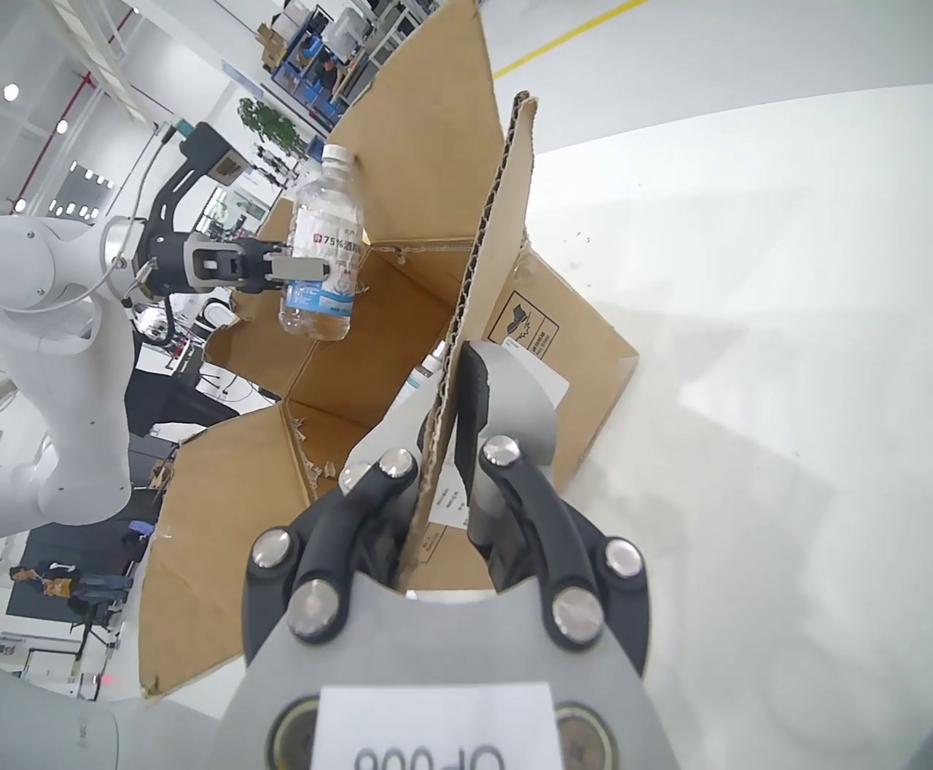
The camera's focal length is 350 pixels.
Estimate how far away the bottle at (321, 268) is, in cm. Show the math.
Real size: about 17.6 cm
Opposite edges: (313, 338), (337, 145)
Size in the image = sqrt((337 - 313)^2 + (338 - 145)^2) = 194 px
Depth = focal length * real size / size in the image = 350 * 17.6 / 194 = 31.8 cm
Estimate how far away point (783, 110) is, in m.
0.270
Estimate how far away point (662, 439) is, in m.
0.258
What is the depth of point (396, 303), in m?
0.458
